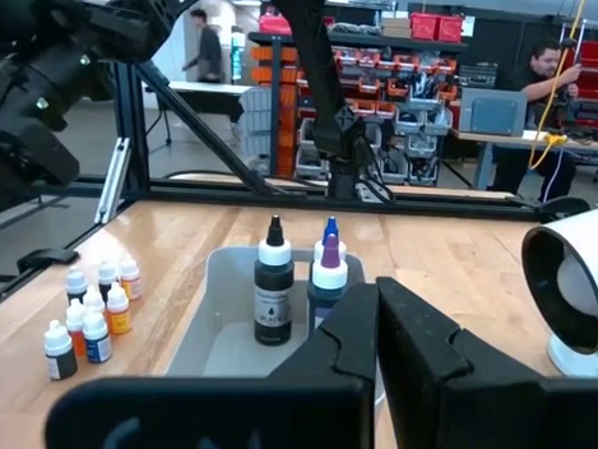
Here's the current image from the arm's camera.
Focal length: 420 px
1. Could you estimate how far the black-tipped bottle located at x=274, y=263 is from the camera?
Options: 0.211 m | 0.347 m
0.347 m
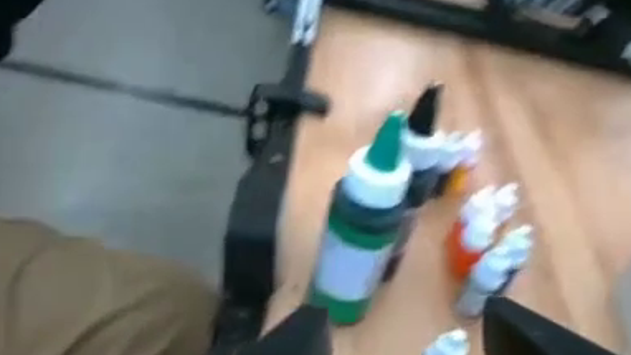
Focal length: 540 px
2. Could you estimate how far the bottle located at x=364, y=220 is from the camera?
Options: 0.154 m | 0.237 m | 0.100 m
0.237 m
